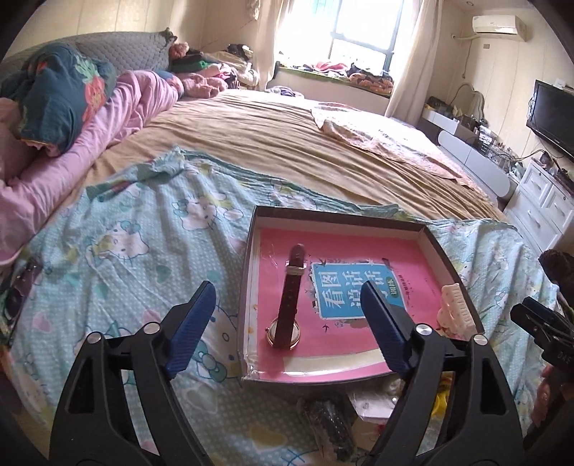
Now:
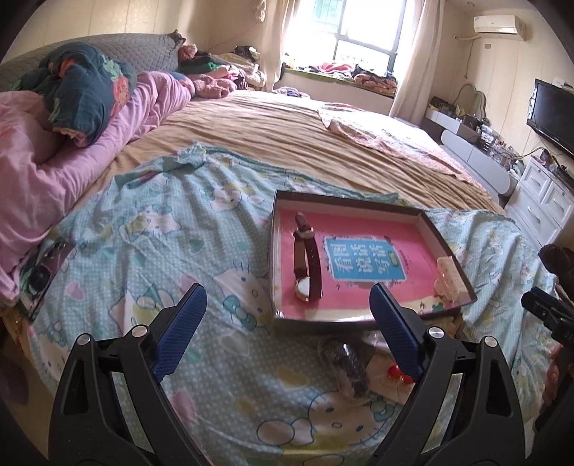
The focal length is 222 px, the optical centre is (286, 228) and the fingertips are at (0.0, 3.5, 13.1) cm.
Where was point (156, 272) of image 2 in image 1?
[118, 306]
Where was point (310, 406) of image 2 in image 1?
out of view
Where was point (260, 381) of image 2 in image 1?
[230, 442]
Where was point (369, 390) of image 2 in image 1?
[355, 449]
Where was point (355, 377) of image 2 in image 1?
[339, 444]
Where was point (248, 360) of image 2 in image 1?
[216, 418]
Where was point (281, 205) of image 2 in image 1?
[261, 223]
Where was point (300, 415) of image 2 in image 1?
out of view
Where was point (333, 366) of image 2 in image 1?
[315, 426]
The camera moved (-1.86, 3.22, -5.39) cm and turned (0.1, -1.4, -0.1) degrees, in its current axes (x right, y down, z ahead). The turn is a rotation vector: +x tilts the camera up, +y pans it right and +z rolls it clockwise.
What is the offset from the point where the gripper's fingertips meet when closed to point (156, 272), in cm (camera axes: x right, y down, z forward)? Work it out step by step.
Same point in image 1: (118, 306)
Lens distortion: too large to triangulate
Depth ≈ 24.2 cm
Right of the camera ≈ -16.5 cm
Down from the camera ≈ 5.5 cm
From the fingertips = (right, down, depth) - fingertips = (-16.5, 5.5, 24.2) - (0.0, 3.5, 13.1) = (-16.5, 2.0, 11.1) cm
Between the fingers? no
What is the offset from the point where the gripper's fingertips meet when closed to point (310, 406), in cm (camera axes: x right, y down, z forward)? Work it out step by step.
Same point in image 1: out of view, so can't triangulate
Depth ≈ 14.7 cm
Right of the camera ≈ 2.1 cm
Down from the camera ≈ 15.6 cm
From the fingertips = (right, down, depth) - fingertips = (2.1, 15.6, 14.7) - (0.0, 3.5, 13.1) = (2.1, 12.1, 1.6) cm
Between the fingers? no
